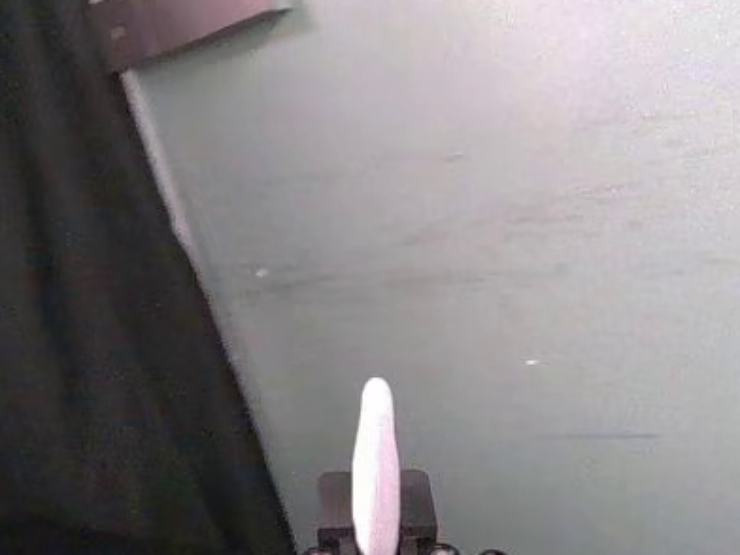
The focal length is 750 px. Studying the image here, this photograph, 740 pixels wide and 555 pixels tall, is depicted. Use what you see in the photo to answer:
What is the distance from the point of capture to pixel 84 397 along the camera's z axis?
37.00 inches

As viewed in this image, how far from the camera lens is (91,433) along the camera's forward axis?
37.42 inches

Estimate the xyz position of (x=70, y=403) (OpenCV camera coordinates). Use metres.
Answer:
(-0.379, 0.159, 0.930)

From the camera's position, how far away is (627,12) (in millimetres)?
658

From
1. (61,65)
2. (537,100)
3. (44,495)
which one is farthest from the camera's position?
(44,495)

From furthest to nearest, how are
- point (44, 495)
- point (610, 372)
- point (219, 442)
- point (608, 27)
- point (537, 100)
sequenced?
point (219, 442), point (44, 495), point (610, 372), point (537, 100), point (608, 27)

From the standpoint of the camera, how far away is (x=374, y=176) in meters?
0.831

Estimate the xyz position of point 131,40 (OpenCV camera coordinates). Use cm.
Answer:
(-28.9, -28.7, 86.3)

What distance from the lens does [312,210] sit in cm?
88.8

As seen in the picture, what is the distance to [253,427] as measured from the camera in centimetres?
104.2

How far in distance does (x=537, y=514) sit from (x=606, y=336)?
0.821 feet

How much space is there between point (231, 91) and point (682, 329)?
0.558 m

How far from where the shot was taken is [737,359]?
734mm

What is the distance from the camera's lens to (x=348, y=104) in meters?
0.812

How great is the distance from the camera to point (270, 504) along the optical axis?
1056 millimetres

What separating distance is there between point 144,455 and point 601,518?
22.57 inches

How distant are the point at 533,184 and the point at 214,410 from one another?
52.2 centimetres

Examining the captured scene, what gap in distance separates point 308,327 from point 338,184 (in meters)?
0.202

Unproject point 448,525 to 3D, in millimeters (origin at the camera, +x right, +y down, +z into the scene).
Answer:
(96, 310, 966)

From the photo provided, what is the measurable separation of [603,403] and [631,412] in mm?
29

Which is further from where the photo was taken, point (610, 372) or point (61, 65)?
point (61, 65)

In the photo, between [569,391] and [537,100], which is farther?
[569,391]

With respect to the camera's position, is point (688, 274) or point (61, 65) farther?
point (61, 65)
